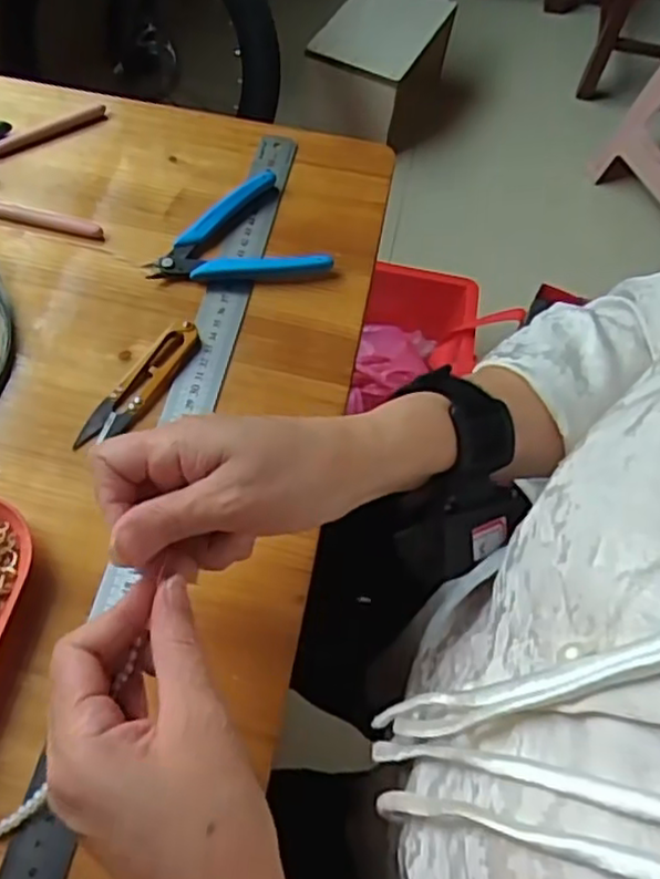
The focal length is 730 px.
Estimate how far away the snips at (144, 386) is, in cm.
43.7
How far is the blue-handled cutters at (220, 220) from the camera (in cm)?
49.1
